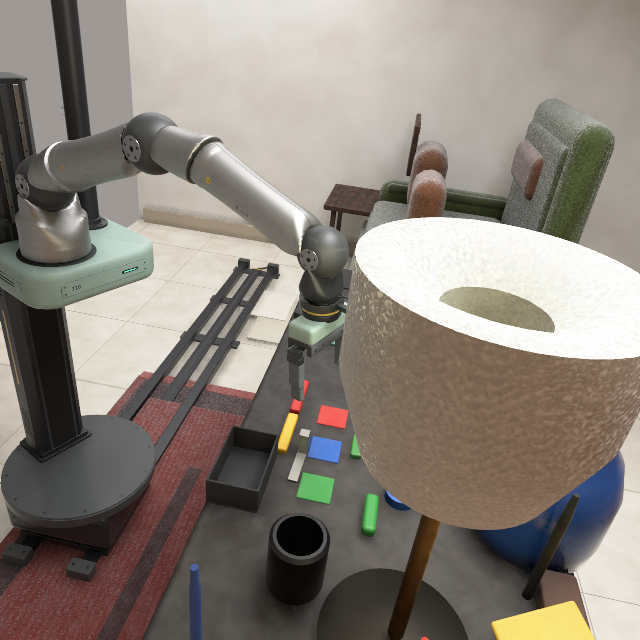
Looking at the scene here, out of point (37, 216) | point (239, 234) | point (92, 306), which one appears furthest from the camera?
point (239, 234)

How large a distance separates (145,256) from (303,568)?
33.82 inches

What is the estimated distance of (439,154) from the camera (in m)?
2.701

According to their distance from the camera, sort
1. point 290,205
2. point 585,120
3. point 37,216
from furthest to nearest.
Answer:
point 585,120
point 37,216
point 290,205

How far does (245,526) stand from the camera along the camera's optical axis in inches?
33.90

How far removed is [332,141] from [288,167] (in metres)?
0.344

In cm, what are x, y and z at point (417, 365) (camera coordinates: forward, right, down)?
(37.6, 6.9, 3.2)

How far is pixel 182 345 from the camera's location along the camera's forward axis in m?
2.491

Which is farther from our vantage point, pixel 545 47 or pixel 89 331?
pixel 545 47

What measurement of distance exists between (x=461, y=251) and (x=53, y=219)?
942mm

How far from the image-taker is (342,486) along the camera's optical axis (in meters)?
0.957

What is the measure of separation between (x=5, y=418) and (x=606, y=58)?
3461 millimetres

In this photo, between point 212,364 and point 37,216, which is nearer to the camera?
point 37,216

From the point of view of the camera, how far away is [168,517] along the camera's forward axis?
167.4 cm

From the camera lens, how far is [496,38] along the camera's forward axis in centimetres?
299.6

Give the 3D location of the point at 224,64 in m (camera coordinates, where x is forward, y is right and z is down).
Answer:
(3.310, -0.595, -1.593)

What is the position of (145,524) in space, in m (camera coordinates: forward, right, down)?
(1.644, -0.540, 0.633)

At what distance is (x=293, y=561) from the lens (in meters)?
0.707

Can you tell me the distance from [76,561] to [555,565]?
1.270 metres

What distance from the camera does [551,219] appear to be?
2.240m

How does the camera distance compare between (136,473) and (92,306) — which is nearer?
(136,473)

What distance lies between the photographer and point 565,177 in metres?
2.153

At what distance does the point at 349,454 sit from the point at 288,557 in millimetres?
340
